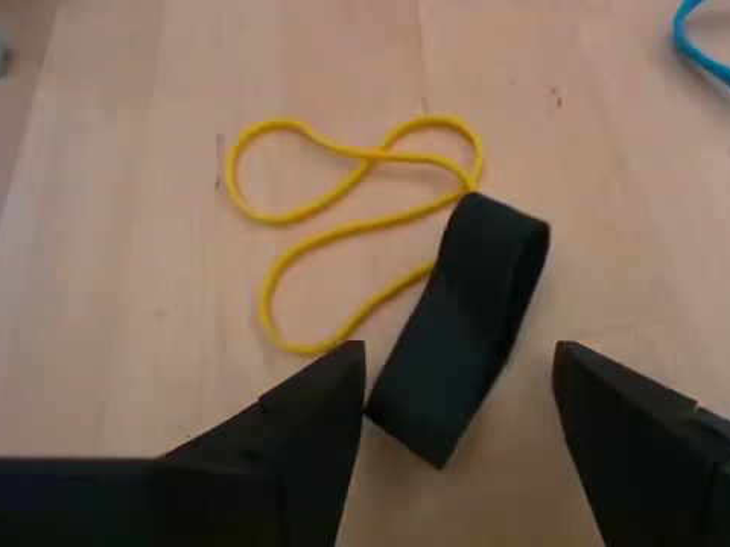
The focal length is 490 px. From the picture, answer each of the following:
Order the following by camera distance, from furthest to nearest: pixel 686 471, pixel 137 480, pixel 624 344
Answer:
pixel 624 344 > pixel 686 471 > pixel 137 480

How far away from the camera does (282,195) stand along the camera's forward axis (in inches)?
5.69

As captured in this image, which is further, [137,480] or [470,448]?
[470,448]

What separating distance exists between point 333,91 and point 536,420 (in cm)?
11.2

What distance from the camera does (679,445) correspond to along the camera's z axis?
0.06 m

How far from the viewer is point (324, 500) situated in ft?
0.25

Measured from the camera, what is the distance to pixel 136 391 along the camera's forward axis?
13.3 cm

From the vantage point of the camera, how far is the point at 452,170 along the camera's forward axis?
0.13 metres

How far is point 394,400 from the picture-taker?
0.10m

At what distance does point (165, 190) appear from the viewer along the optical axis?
15.6 centimetres

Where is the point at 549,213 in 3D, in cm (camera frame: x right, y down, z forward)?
(4.7, -1.5, 12.1)

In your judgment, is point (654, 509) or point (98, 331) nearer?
point (654, 509)

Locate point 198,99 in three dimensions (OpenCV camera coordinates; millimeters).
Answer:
(-54, -57, 167)

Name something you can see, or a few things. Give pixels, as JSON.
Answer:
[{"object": "yellow rubber band", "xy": [341, 192]}, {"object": "black band", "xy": [464, 342]}]

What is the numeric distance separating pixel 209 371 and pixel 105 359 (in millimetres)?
31

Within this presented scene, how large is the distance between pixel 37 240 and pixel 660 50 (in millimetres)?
194

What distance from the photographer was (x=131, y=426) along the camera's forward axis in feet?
0.42

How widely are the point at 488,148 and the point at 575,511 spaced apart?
0.301 ft
